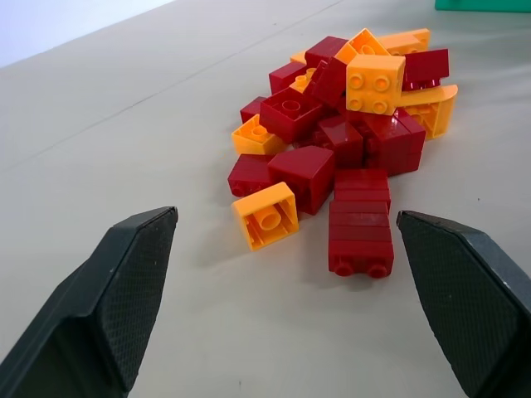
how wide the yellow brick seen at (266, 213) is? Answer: 1.2 inches
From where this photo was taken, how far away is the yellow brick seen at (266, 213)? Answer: 6.8 inches
